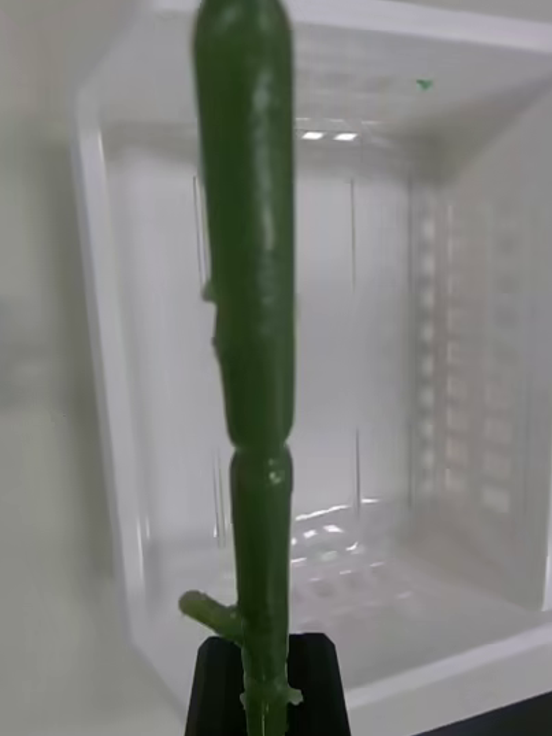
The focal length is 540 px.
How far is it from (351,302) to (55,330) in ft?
0.664

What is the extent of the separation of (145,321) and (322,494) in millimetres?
181

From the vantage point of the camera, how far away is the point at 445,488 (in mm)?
431

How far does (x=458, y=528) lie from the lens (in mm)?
422

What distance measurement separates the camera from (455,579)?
0.394m

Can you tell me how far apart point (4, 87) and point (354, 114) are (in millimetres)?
207

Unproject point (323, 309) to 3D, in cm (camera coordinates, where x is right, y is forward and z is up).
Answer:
(3.4, 38.5, 4.2)

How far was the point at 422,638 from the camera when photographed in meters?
0.339

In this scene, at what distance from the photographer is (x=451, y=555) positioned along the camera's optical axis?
16.38 inches

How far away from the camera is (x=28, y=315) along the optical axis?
1.056ft

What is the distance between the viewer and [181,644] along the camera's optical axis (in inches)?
13.12

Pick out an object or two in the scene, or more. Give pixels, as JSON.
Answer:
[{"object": "thick green stem", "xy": [247, 287]}]

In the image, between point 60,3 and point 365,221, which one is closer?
point 60,3

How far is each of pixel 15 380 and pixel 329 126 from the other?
25.8cm

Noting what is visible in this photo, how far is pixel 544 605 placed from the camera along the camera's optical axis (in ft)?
1.176

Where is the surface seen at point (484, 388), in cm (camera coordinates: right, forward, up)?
(14.8, 38.7, -1.5)

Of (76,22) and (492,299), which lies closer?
(76,22)
